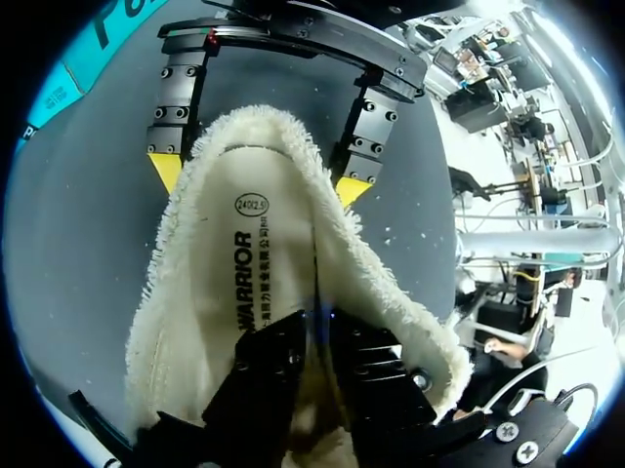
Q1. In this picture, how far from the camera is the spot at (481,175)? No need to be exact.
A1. About 1622 millimetres.

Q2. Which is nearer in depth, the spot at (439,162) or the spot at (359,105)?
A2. It's the spot at (359,105).

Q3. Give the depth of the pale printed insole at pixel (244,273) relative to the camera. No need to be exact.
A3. Roughly 99 millimetres from the viewpoint.

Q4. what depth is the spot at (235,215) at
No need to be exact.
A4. Maybe 96 millimetres.

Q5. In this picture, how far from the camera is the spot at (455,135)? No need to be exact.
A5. Depth: 1444 millimetres.

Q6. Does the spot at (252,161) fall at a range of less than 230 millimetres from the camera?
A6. yes

